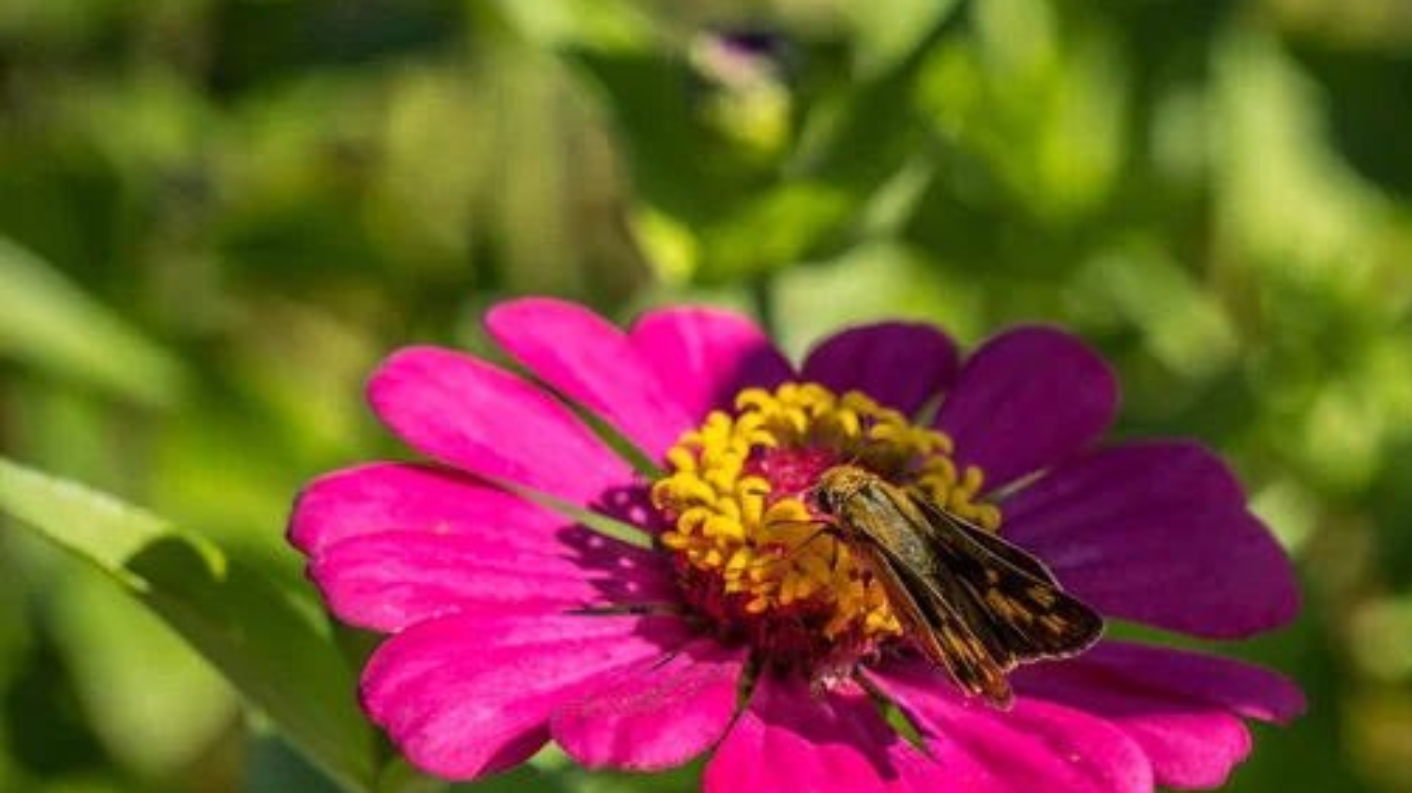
Distance of the pink flower @ (780, 605) from the lens, in centimeters? 19.6 cm
What depth would a depth sensor at the camera report for pixel (1073, 516), in centimeters? 21.4 cm
What's the distance to the pink petal @ (468, 577) from the camera position, in centimeters? 19.2 cm
Is pixel (738, 605) at less than 50 cm from the camera? (Y/N) Y
